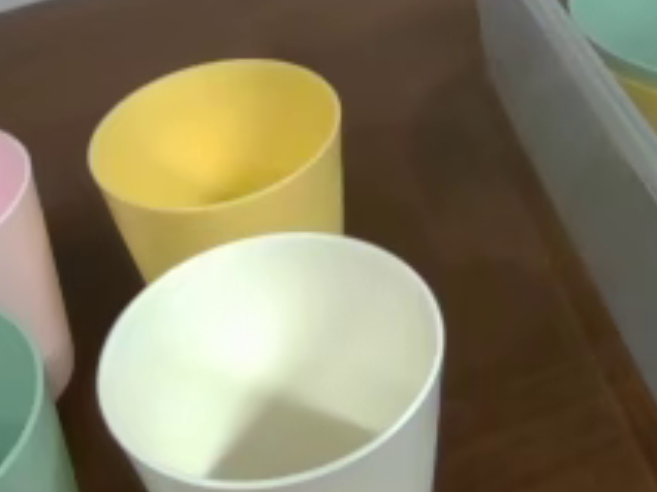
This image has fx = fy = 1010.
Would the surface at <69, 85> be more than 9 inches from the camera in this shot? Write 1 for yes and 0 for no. 1
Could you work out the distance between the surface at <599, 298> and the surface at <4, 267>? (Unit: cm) 19.0
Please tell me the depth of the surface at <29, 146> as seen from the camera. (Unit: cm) 46.8
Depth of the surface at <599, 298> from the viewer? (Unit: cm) 34.0
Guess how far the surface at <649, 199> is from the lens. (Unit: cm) 24.5
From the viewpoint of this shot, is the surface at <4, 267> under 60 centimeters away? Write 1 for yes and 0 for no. 1
